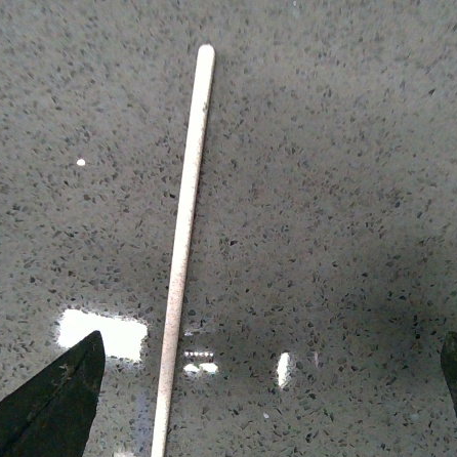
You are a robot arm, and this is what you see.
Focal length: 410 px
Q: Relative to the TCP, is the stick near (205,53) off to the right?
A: no
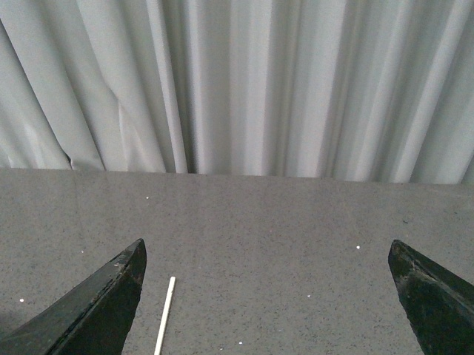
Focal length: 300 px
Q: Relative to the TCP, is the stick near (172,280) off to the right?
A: no
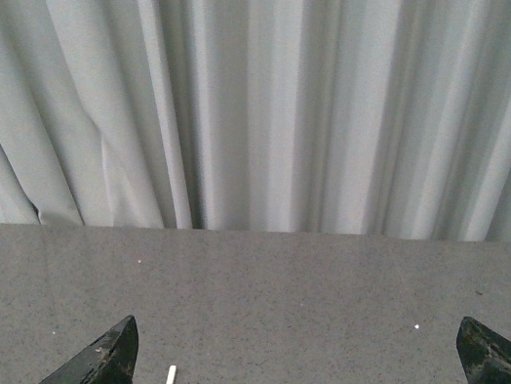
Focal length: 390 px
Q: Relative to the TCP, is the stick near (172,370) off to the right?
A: no
